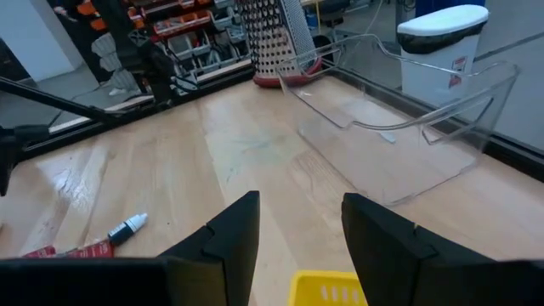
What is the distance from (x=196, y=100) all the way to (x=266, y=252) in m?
0.497

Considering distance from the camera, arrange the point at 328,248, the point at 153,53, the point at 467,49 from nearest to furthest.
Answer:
1. the point at 328,248
2. the point at 153,53
3. the point at 467,49

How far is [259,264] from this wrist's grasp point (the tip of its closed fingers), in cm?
18.5

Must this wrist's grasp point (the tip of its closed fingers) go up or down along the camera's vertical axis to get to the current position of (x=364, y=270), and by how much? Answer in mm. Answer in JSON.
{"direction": "down", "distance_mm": 17}

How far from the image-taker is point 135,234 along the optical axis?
1.130 ft

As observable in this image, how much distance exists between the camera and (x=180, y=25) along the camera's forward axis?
6.666 ft

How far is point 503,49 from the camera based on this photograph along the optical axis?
7.554 ft

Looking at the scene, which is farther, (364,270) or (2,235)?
(2,235)

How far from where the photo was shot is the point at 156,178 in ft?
1.436

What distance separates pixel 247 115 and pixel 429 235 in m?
0.495

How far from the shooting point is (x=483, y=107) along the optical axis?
9.76 inches

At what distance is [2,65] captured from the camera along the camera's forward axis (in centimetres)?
447.8

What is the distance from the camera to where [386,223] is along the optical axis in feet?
0.247

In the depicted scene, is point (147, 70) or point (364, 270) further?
point (147, 70)

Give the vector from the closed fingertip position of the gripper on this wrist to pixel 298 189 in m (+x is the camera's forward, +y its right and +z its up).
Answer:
(0.232, 0.021, -0.025)

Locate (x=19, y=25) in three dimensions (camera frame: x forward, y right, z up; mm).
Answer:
(4309, -4005, 2054)

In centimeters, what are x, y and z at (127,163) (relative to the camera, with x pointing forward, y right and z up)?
(50.0, -26.6, -1.6)

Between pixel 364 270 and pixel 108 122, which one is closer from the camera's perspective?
pixel 364 270

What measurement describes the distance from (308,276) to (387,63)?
41.8 cm

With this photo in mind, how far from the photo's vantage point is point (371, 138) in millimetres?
298

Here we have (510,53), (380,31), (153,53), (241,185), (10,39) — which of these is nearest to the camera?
(241,185)

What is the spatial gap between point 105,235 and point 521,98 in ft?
7.706

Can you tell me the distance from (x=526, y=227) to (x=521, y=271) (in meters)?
0.277

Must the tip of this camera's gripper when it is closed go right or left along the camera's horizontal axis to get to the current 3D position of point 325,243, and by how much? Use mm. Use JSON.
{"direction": "right", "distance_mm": 41}

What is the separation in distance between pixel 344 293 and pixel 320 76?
0.500 meters

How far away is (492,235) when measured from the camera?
0.778 ft

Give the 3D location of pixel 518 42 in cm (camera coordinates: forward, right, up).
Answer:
(235.8, 211.7, 97.9)
